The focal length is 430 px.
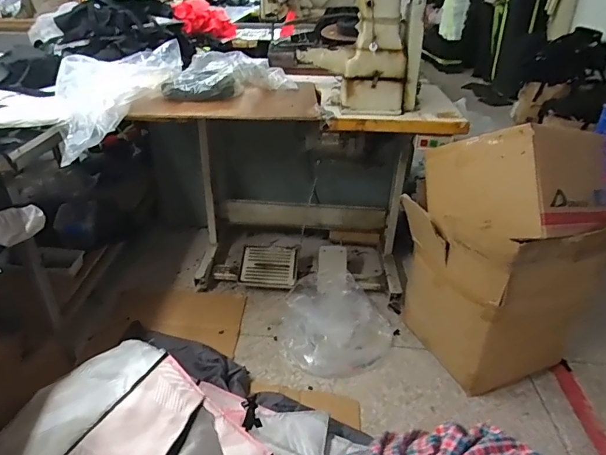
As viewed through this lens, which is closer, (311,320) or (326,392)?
(326,392)

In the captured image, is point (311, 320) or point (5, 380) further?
point (311, 320)

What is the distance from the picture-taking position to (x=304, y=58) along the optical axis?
134.7 centimetres

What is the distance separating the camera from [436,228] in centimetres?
128.0

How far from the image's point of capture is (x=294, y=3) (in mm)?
1267

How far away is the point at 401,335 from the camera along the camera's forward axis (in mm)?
1547

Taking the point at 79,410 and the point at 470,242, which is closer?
the point at 79,410

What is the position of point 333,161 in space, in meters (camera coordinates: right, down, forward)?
(0.126, -0.277, 1.810)

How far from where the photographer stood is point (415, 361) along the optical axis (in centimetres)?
143.0

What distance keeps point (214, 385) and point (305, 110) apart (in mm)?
886

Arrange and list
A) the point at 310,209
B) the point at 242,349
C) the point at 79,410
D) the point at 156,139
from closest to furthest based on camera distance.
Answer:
the point at 79,410
the point at 242,349
the point at 310,209
the point at 156,139

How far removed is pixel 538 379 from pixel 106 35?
2111 millimetres

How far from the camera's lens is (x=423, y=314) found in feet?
4.767

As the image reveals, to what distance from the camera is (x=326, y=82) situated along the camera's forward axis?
164.7 cm

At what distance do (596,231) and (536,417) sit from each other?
0.576m

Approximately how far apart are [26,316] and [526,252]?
1.487 metres

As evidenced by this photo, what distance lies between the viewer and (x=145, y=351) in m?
1.149

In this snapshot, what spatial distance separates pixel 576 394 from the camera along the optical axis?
1394 mm

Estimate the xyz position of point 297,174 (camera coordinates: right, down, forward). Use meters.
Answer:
(-0.026, -0.241, 1.951)

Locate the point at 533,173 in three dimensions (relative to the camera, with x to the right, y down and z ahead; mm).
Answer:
(562, -132, 1076)

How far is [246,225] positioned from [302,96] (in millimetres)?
706

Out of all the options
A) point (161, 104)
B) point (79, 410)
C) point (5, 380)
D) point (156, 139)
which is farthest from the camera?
point (156, 139)

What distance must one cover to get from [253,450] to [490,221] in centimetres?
82.8
